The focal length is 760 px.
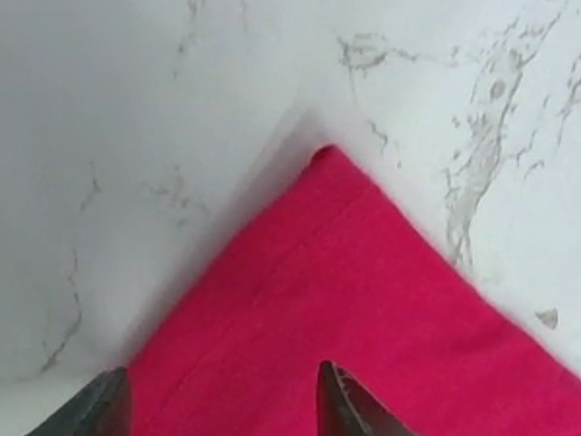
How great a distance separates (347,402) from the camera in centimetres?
12.3

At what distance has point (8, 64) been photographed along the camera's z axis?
0.125 m

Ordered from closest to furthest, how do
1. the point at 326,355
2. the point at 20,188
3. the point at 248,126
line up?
1. the point at 20,188
2. the point at 248,126
3. the point at 326,355

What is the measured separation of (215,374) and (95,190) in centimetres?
5.2

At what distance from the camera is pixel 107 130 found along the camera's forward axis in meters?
0.138

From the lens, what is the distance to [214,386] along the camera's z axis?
0.546ft

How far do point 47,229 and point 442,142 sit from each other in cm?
9.6

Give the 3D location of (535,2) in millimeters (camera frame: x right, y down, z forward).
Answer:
(57, -50, 189)

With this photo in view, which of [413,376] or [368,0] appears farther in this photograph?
[413,376]

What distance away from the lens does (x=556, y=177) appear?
0.213 metres

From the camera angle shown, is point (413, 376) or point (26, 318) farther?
point (413, 376)

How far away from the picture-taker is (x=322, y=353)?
0.180 metres

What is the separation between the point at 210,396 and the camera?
0.166 metres

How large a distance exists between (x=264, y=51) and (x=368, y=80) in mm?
27

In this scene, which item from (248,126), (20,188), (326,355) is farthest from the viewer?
(326,355)

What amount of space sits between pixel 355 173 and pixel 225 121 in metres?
0.030

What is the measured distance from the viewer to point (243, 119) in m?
0.153

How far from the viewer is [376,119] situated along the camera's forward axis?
0.564 feet

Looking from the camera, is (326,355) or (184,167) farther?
(326,355)

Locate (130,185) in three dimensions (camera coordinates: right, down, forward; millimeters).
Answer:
(-30, -6, 143)

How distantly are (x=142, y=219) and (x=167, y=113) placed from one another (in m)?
0.021

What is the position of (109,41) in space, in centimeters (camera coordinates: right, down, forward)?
(-3.2, -3.1, 13.4)
